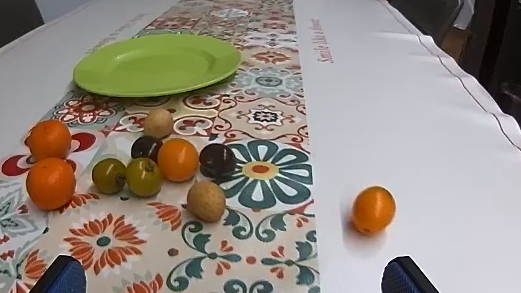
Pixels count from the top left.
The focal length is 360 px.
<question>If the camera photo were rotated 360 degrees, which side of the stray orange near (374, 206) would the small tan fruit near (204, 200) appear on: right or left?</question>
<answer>left</answer>
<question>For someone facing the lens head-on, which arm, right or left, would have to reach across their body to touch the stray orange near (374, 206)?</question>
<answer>right</answer>
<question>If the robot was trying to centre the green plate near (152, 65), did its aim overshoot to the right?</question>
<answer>yes</answer>
